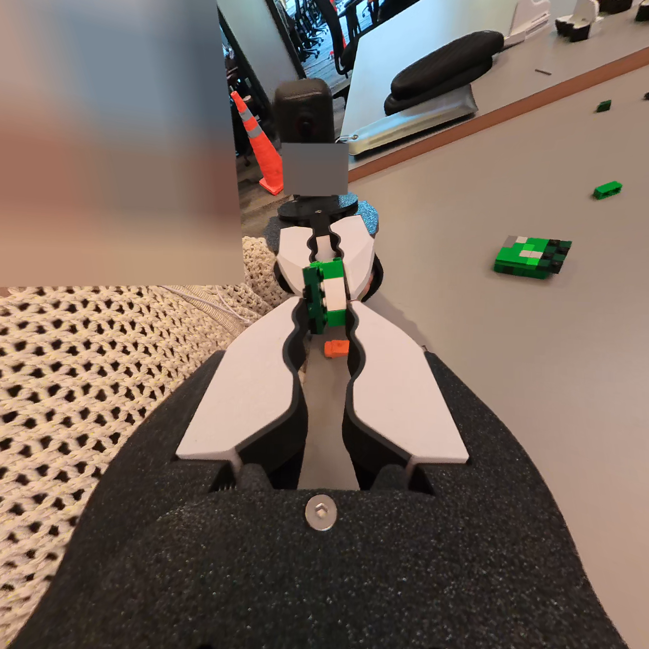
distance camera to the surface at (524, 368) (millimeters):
208
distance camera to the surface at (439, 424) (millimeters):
70
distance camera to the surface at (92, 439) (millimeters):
135
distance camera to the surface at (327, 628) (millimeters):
38
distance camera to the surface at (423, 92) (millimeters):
491
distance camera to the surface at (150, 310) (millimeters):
183
